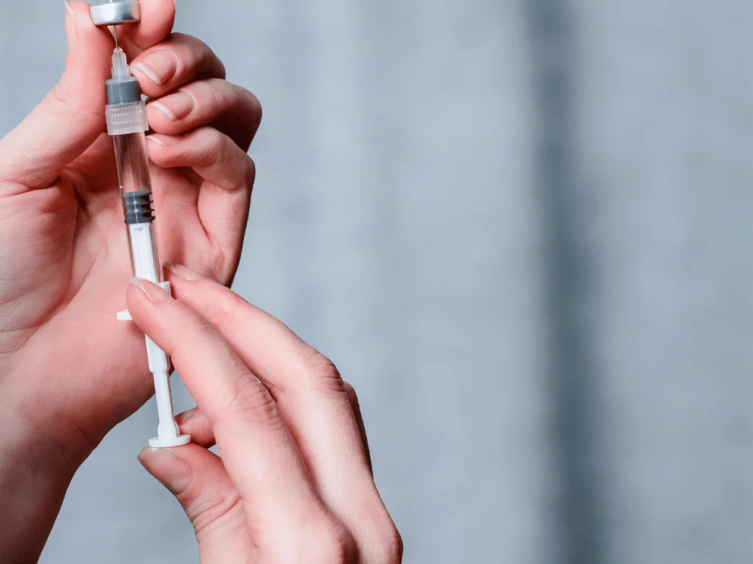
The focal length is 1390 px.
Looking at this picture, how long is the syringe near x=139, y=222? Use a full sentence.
End to end, the syringe near x=139, y=222 spans about 11.5 cm.
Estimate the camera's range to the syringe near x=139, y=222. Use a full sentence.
From the viewpoint of this photo, the syringe near x=139, y=222 is 40.1 cm away.
